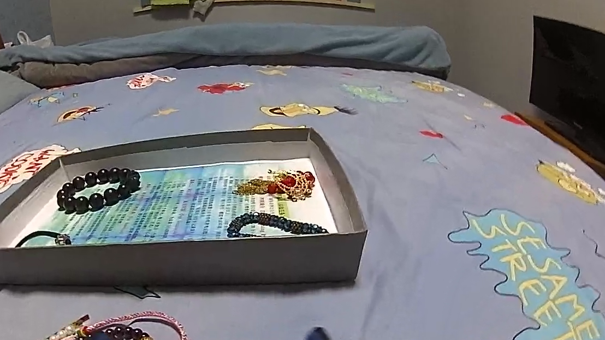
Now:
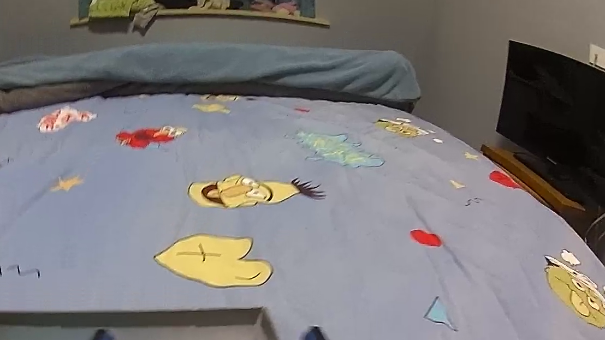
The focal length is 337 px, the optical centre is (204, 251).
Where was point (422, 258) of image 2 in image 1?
[425, 141]
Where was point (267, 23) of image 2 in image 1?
[317, 8]
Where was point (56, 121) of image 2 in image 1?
[142, 82]
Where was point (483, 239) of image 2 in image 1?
[480, 141]
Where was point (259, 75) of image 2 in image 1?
[309, 47]
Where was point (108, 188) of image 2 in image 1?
[199, 111]
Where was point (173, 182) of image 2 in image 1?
[248, 107]
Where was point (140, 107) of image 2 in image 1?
[212, 72]
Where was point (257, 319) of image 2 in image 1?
[308, 138]
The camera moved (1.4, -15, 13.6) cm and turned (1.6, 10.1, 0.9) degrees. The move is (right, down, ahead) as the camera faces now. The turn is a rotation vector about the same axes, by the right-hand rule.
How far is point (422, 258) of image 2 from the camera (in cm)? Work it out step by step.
Same point in image 1: (425, 141)
Lens distortion: too large to triangulate
Depth: about 28.0 cm
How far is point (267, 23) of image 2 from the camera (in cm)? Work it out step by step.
Same point in image 1: (317, 8)
Lens distortion: too large to triangulate
Depth: about 170.5 cm
